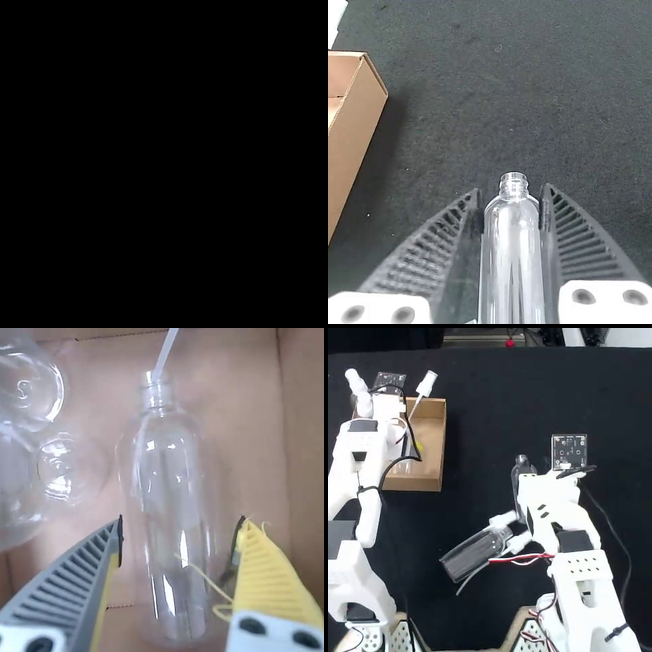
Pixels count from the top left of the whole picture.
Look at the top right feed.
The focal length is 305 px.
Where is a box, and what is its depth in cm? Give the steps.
Position in the image: (337, 115)
Endpoints: (334, 230), (345, 51)
Size in pixels = √((345 − 334)² + (230 − 51)²) = 179 px
True size ≈ 14.2 cm
Distance = focal length × true size / size in pixels = 305 × 14.2 / 179 = 24.2 cm
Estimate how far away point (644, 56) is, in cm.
29.5
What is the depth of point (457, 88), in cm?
30.2
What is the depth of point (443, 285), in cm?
8.8
